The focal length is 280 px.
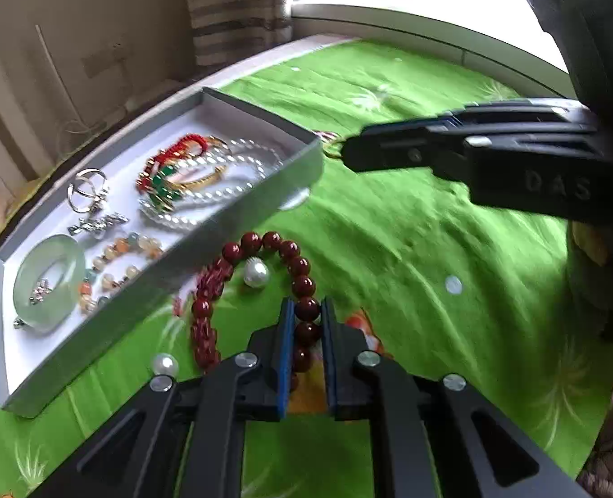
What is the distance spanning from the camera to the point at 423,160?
98 mm

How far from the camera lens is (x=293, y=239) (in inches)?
6.25

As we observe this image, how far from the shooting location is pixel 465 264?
13.9cm

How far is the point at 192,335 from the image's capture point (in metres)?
0.13

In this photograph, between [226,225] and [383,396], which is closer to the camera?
[383,396]

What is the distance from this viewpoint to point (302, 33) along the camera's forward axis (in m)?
0.49

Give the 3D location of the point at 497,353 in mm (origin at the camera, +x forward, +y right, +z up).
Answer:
(109, 96, -54)

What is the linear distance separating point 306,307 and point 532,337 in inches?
4.91

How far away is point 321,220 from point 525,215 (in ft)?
0.48

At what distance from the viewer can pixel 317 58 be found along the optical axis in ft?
1.10

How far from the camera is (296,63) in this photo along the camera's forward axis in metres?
0.33

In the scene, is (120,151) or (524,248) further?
(120,151)

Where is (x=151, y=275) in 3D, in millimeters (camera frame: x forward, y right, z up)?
(125, -79, -14)

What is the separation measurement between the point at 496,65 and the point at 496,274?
35.9cm

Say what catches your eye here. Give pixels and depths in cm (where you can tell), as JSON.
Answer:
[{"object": "grey tray", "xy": [264, 195], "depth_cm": 15.3}, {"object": "dark red bead bracelet", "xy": [259, 240]}]

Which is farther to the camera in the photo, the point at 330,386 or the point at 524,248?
the point at 524,248

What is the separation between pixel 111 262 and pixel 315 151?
0.16 meters

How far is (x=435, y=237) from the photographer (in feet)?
0.49
